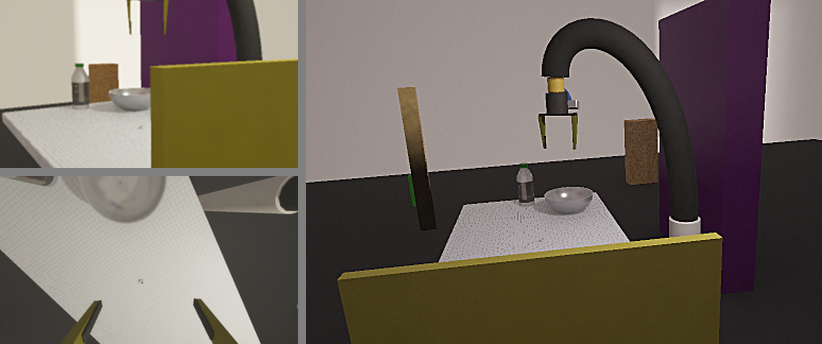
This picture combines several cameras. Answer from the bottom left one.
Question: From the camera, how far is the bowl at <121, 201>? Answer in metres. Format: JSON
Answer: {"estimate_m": 0.317}

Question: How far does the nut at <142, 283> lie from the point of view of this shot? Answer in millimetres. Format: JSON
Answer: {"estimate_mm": 402}

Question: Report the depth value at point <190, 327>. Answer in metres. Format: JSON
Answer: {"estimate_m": 0.474}

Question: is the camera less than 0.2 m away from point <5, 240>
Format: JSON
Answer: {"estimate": false}

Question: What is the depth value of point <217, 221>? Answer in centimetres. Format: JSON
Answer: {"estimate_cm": 105.0}

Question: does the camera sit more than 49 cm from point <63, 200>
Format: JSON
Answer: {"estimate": false}

